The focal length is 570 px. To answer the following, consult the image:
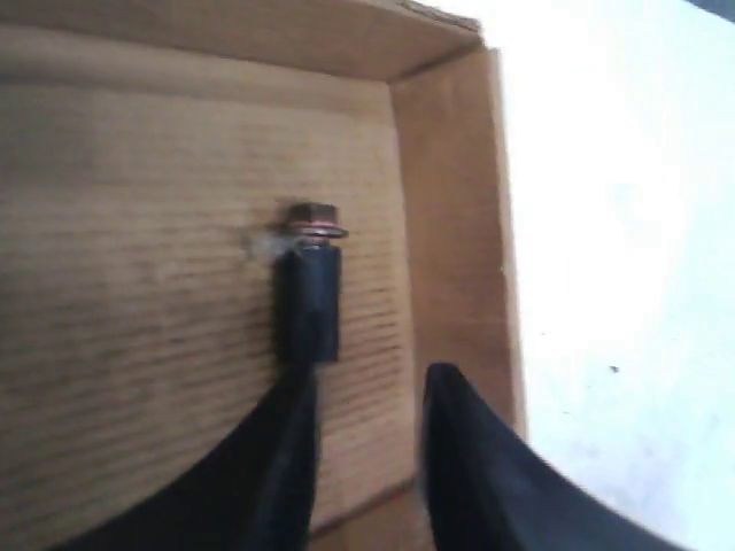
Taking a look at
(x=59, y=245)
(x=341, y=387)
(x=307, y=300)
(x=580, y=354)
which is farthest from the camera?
(x=580, y=354)

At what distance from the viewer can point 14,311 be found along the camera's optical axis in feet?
0.41

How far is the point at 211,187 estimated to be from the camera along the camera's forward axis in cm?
15.6

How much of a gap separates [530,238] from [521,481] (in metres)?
0.19

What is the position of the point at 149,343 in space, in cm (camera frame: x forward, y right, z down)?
(14.2, -5.4, 2.3)

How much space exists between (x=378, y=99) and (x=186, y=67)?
0.218 feet

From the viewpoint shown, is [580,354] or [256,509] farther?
[580,354]

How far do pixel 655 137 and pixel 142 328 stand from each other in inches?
12.36

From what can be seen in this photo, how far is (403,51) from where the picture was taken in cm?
17.2

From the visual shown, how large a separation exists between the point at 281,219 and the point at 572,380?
176 millimetres

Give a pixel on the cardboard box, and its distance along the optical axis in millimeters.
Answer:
(454, 230), 184 millimeters

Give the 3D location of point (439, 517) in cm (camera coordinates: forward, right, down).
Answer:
(10.7, 1.3, 5.0)

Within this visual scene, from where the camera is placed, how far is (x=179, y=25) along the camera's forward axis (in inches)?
5.39

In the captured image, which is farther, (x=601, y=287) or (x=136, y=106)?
(x=601, y=287)

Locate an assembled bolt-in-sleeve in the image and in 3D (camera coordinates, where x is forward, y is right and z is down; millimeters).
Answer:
(312, 293), at (156, -15, 12)

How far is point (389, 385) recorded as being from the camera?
0.636 feet

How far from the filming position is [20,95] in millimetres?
128

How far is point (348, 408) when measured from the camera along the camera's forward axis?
0.18 meters

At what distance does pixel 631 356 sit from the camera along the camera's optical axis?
0.31 m
